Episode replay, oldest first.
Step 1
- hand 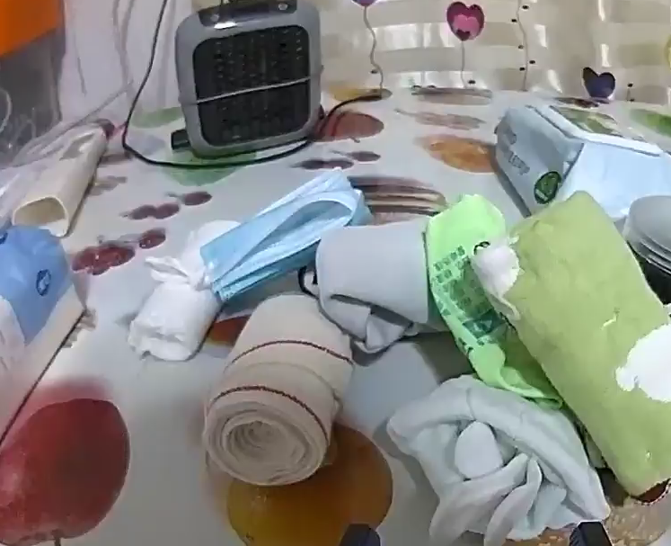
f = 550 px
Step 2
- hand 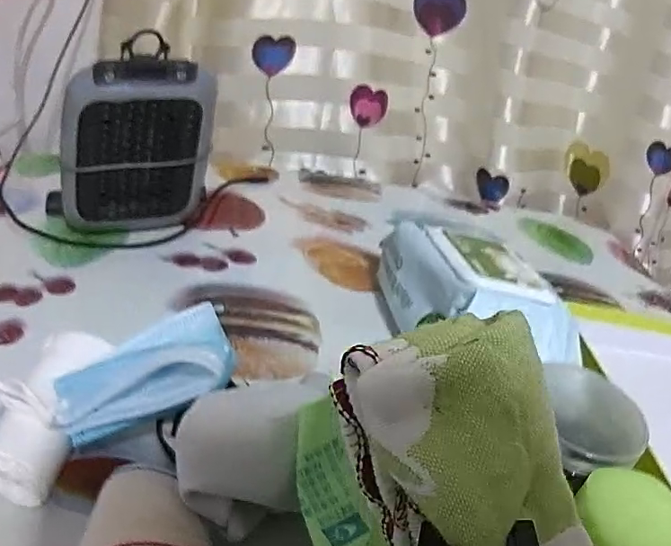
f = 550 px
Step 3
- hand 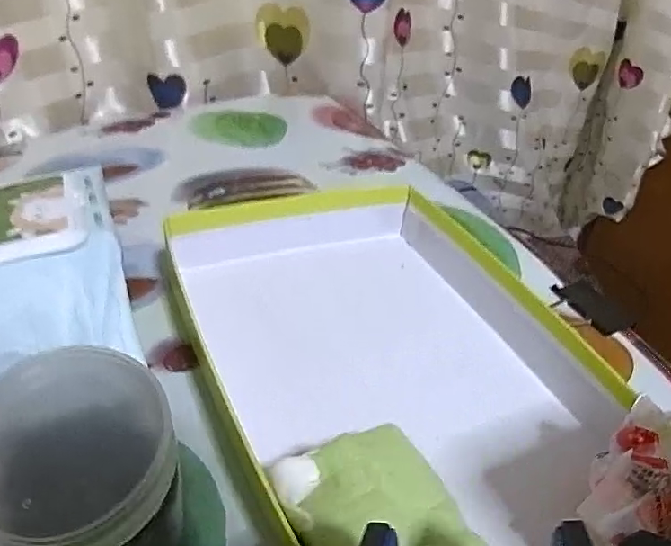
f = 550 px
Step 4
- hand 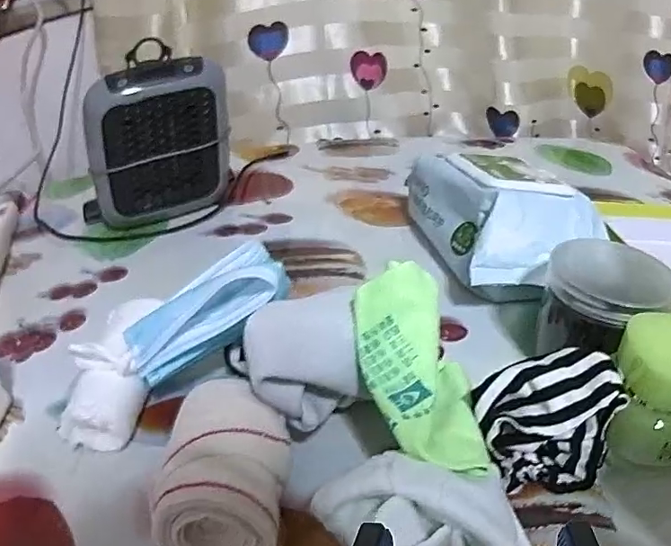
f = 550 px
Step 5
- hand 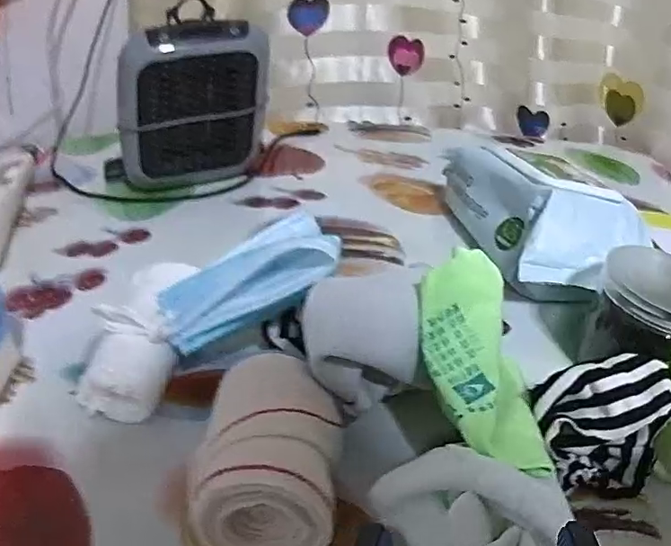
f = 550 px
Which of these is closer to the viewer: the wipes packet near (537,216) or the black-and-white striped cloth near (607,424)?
the black-and-white striped cloth

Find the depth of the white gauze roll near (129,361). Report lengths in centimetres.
23.0 cm

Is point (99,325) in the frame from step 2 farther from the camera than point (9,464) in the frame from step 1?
yes

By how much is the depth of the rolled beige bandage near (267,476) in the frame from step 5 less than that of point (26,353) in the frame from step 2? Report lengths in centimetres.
14.1 cm

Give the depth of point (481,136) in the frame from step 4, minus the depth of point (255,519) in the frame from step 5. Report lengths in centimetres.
54.9 cm

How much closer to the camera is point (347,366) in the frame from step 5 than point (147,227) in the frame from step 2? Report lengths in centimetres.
23.5 cm

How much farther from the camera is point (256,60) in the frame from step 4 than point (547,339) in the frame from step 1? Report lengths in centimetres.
43.2 cm

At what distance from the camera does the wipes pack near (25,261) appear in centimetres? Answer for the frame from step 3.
19.0 cm

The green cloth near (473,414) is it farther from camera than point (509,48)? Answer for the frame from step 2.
no

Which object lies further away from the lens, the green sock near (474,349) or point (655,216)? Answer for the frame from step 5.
point (655,216)

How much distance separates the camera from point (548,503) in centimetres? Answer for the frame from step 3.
19.1 cm

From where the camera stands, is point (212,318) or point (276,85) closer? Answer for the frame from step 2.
point (212,318)

